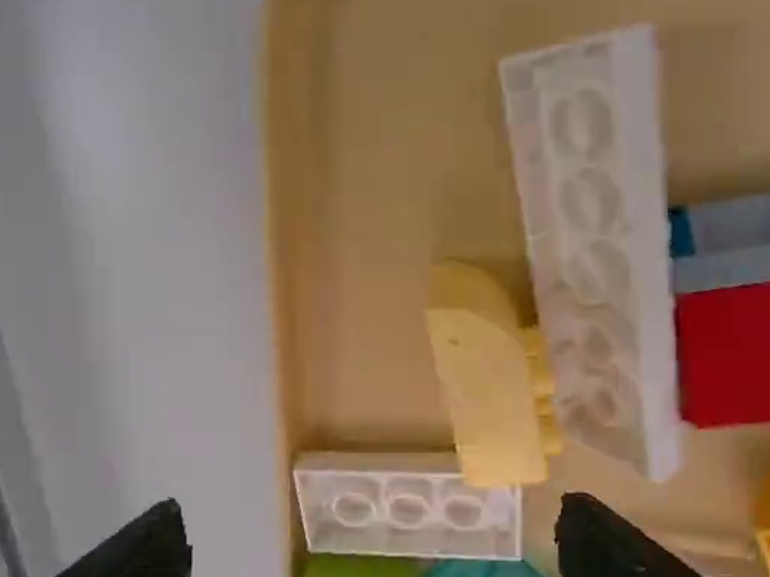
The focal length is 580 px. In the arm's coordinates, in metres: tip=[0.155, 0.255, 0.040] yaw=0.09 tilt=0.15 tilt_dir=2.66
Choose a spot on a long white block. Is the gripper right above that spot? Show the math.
Long white block: at (598, 252)
Where the gripper would land: (405, 347)
Error right in the picture ~ 0.043 m
Error up in the picture ~ 0.033 m
Picture right, in the arm's axes = (cos(yaw), sin(yaw)) = (cos(0.09), sin(0.09)) = (0.996, 0.090)
Picture up, in the arm's axes = (-sin(yaw), cos(yaw)) = (-0.090, 0.996)
Move = error right * picture right + error up * picture up = 0.043 * (0.996, 0.090) + 0.033 * (-0.090, 0.996) = (0.040, 0.037) m
Goal = tip + move = (0.155, 0.255) + (0.040, 0.037) = (0.195, 0.292) m
Distance to move = sqrt(0.040**2 + 0.037**2) = 0.054 m
Lined up (within 0.02 m)? 0.054 >= 0.02, so no
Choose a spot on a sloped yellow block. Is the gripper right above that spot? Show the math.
Sloped yellow block: at (487, 402)
Where the gripper would land: (405, 347)
Error right in the picture ~ 0.021 m
Error up in the picture ~ 0.000 m
Picture right, in the arm's axes = (cos(yaw), sin(yaw)) = (cos(0.09), sin(0.09)) = (0.996, 0.090)
Picture up, in the arm's axes = (-sin(yaw), cos(yaw)) = (-0.090, 0.996)
Move = error right * picture right + error up * picture up = 0.021 * (0.996, 0.090) + 0.000 * (-0.090, 0.996) = (0.021, 0.002) m
Goal = tip + move = (0.155, 0.255) + (0.021, 0.002) = (0.176, 0.257) m
Distance to move = sqrt(0.021**2 + 0.002**2) = 0.021 m
Lined up (within 0.02 m)? 0.021 >= 0.02, so no
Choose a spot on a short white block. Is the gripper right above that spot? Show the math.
Short white block: at (405, 505)
Where the gripper would land: (405, 347)
Error right in the picture ~ 0.001 m
Error up in the picture ~ -0.046 m
Picture right, in the arm's axes = (cos(yaw), sin(yaw)) = (cos(0.09), sin(0.09)) = (0.996, 0.090)
Picture up, in the arm's axes = (-sin(yaw), cos(yaw)) = (-0.090, 0.996)
Move = error right * picture right + error up * picture up = 0.001 * (0.996, 0.090) + (-0.046) * (-0.090, 0.996) = (0.005, -0.046) m
Goal = tip + move = (0.155, 0.255) + (0.005, -0.046) = (0.160, 0.209) m
Distance to move = sqrt(0.005**2 + (-0.046)**2) = 0.046 m
Lined up (within 0.02 m)? 0.046 >= 0.02, so no
